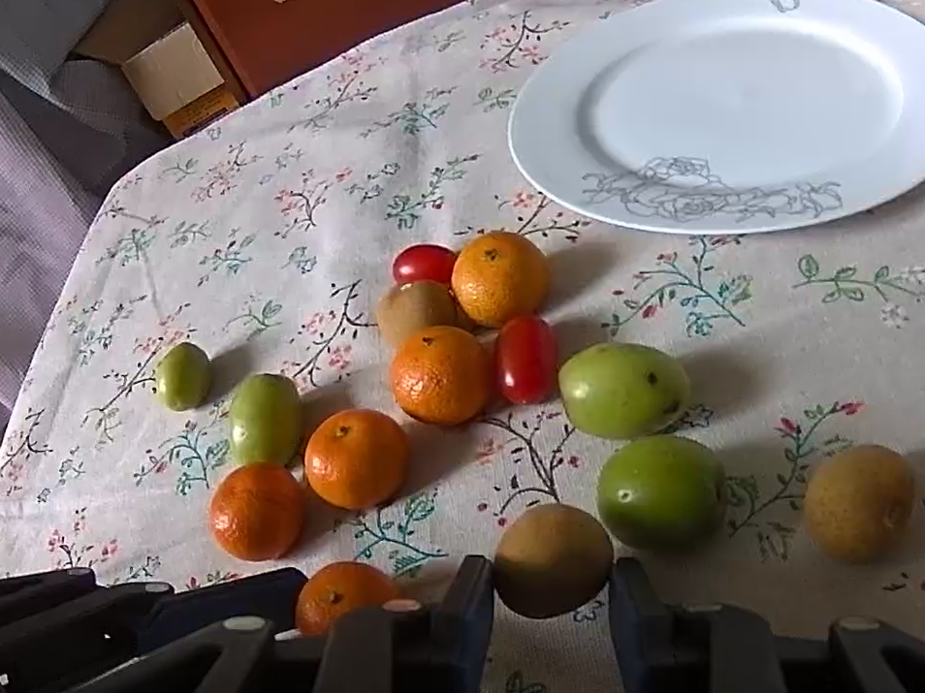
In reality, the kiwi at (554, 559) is 1 inch wide.
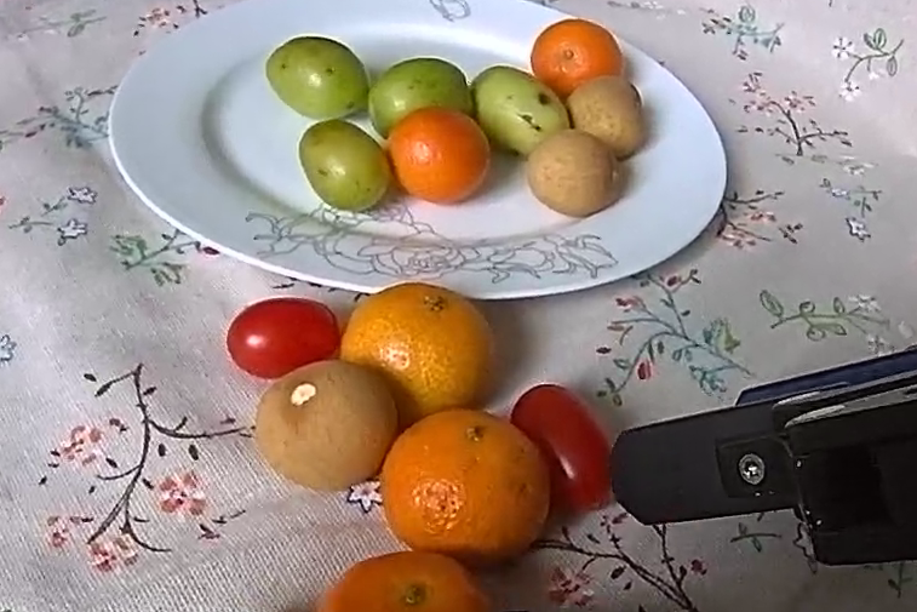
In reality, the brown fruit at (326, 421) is 1 inch wide.
